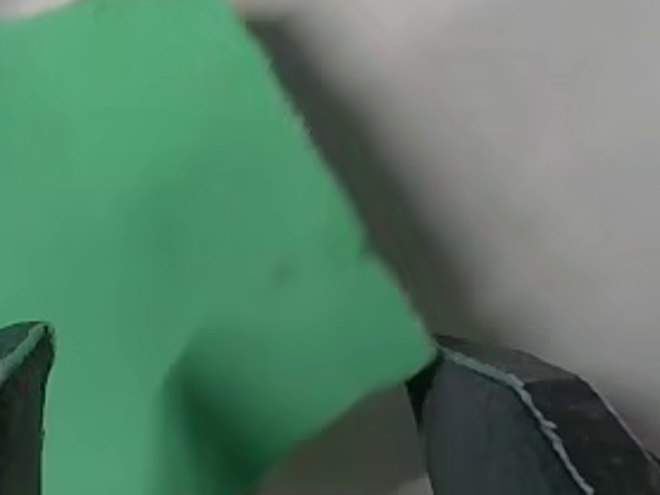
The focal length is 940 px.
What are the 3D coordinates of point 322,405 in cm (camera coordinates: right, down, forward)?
(-0.1, 1.6, 9.6)

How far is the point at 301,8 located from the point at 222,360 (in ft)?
0.229

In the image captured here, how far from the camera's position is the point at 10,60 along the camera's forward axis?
158 mm

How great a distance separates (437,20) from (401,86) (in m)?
0.012

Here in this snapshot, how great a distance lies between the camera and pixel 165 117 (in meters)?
0.123

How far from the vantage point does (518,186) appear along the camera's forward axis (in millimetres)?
122

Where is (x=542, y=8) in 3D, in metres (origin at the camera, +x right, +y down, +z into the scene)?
(0.028, -0.032, 0.132)

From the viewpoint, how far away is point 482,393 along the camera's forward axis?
86 mm

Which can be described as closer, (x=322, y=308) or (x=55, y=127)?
(x=322, y=308)

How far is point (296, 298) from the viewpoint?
0.104m

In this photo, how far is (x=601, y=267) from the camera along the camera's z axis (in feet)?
0.375

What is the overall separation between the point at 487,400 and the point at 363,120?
60mm

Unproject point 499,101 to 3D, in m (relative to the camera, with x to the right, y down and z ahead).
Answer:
(0.022, -0.019, 0.128)

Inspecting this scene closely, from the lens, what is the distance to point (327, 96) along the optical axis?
14.0 cm

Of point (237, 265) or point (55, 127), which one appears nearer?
point (237, 265)

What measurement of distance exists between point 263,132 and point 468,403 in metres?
0.045

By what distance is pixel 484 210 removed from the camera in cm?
12.2

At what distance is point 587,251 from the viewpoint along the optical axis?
11.6cm
